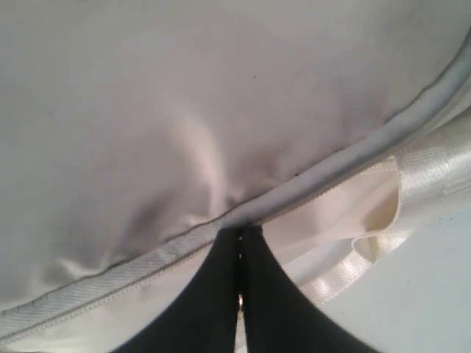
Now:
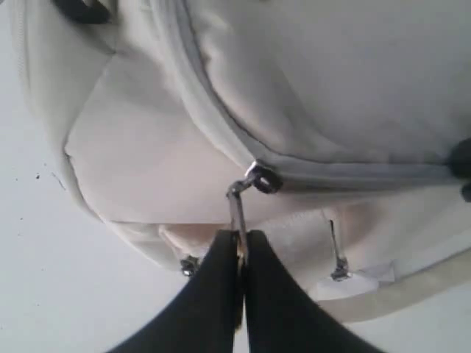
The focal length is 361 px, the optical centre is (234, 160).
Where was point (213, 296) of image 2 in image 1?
on the gripper
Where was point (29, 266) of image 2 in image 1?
out of view
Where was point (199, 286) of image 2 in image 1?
on the gripper
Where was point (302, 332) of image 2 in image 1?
on the gripper
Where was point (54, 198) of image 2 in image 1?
out of view
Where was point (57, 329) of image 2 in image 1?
out of view
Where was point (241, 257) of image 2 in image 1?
on the gripper
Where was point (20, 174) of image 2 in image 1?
out of view
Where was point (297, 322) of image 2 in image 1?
on the gripper
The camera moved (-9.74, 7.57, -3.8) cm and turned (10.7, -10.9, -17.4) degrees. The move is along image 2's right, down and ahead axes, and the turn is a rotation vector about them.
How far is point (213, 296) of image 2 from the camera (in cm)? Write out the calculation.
Same point in image 1: it moves with the camera, so can't triangulate
Depth by eye ≈ 7.8 cm
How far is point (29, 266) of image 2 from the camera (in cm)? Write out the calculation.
Same point in image 1: out of view, so can't triangulate
Depth by eye ≈ 37.6 cm
